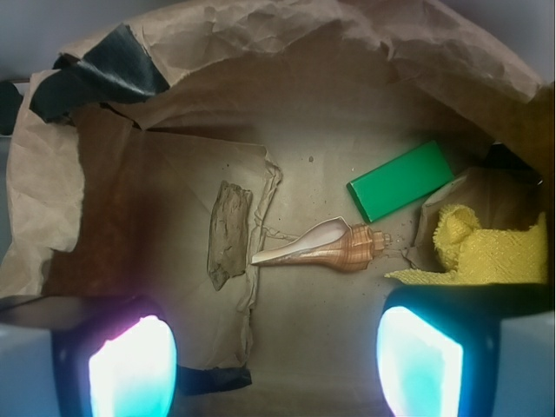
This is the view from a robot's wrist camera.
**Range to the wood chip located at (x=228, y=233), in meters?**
Approximately 0.178 meters

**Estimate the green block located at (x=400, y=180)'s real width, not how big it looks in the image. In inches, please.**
Approximately 1.1 inches

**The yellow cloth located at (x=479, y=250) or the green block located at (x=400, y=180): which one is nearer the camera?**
The yellow cloth

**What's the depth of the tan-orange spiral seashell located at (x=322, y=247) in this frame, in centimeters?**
Approximately 17.2 centimeters

